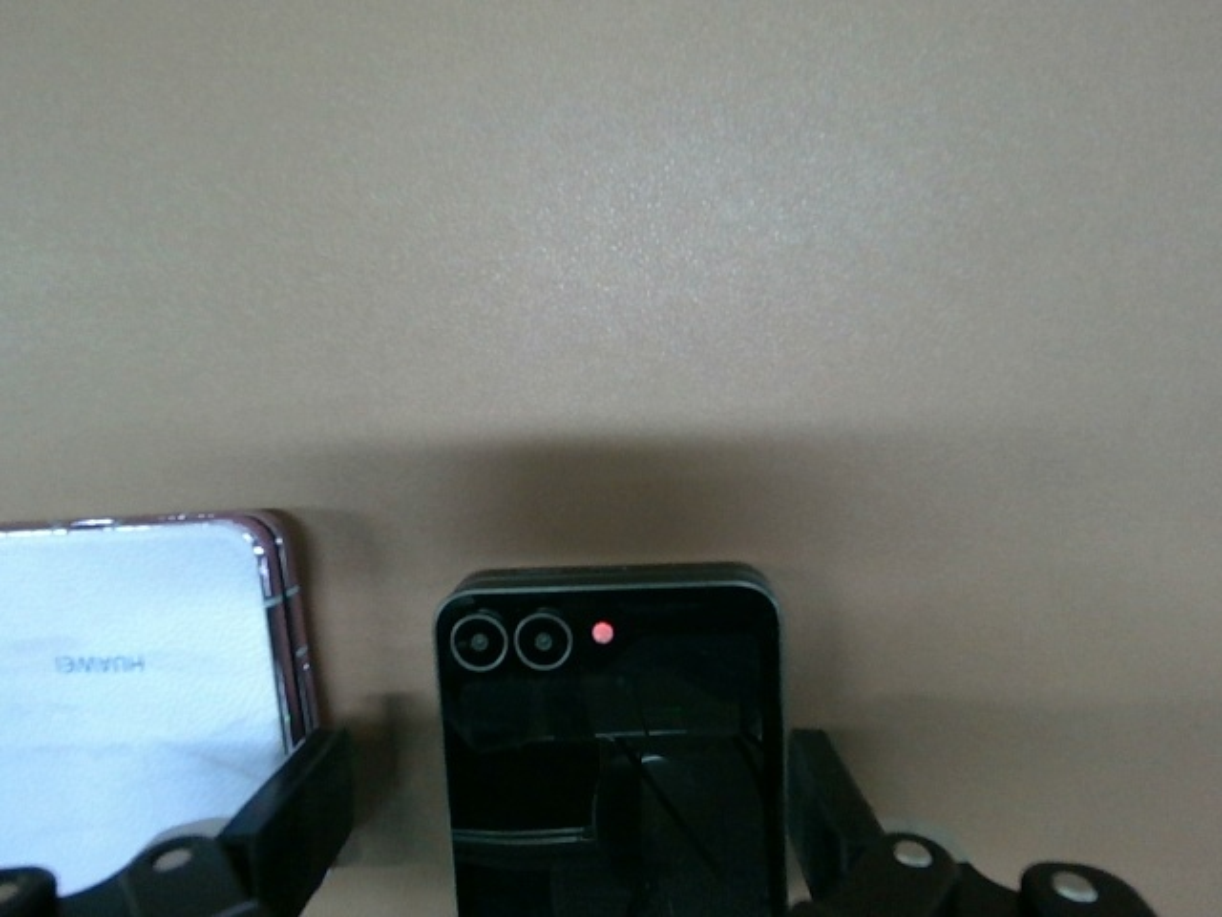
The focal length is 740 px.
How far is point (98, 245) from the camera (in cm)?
15.7
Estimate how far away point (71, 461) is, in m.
0.165
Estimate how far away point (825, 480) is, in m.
0.157
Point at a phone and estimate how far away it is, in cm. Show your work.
Position in the image: (613, 692)
Edge pixels: (446, 748), (782, 739)
Apparent size = √((782 − 446)² + (748 − 739)²) = 336 px
Actual size ≈ 6.4 cm
Distance from the camera = focal length × actual size / apparent size = 740 × 6.4 / 336 = 14.1 cm
